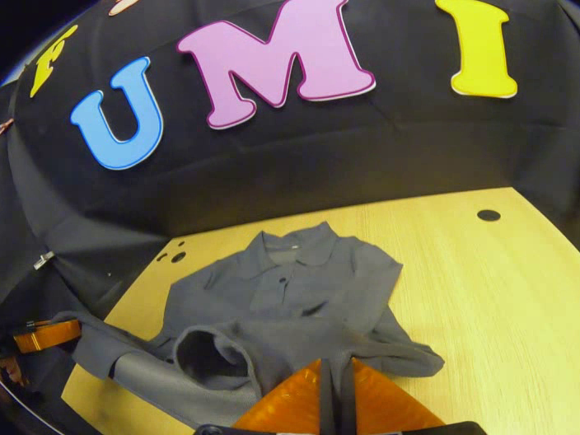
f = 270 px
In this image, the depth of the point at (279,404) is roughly 8.1 cm.
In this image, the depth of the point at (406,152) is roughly 52.7 cm.
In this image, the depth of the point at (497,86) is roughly 35.1 cm.
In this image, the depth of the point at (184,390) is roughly 13.2 cm.
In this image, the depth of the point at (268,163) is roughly 60.2 cm.
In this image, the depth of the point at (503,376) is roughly 17.0 cm.
